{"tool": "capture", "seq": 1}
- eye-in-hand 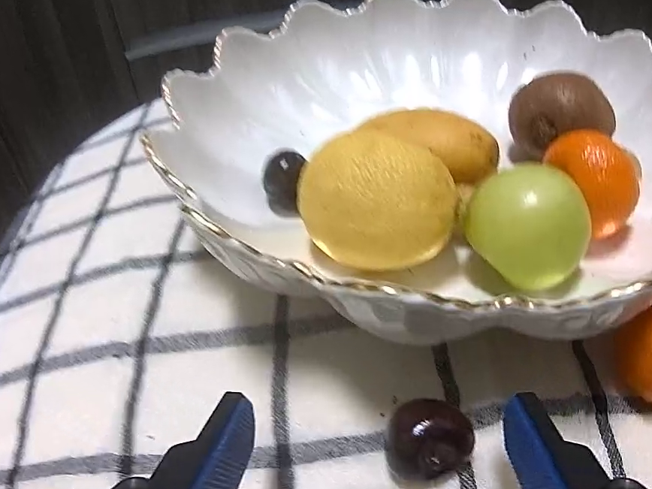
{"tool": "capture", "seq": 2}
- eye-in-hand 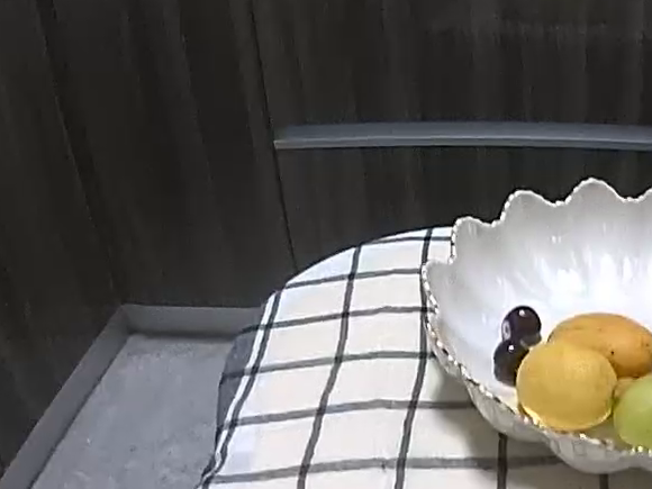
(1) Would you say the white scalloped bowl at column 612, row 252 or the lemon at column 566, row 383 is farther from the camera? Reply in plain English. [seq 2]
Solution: The white scalloped bowl lies farther out.
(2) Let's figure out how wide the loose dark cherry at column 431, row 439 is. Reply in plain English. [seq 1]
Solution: Approximately 27 millimeters.
